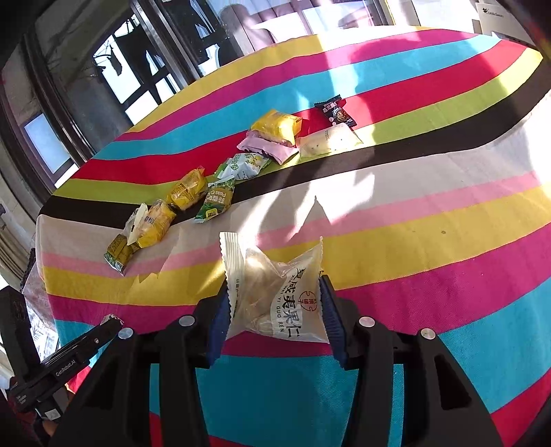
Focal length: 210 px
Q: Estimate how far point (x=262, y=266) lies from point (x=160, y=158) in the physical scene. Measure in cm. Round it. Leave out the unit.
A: 33
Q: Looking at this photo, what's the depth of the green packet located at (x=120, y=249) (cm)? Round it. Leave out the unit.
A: 26
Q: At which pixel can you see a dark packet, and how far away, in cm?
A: (x=335, y=112), 25 centimeters
